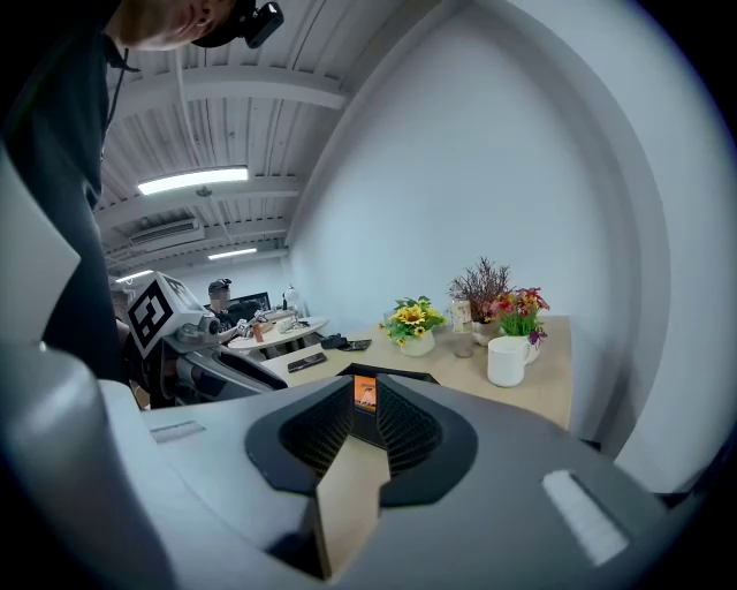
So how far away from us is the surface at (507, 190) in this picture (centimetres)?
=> Its depth is about 58.7 cm.
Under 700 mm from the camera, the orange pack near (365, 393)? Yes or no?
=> Yes.
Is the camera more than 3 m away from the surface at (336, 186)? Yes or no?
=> No.
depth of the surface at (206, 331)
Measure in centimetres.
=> Its depth is about 16.1 cm.
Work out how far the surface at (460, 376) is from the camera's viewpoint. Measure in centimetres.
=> Close to 39.8 cm.
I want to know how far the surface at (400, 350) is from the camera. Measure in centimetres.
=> The camera is 64.6 cm from the surface at (400, 350).
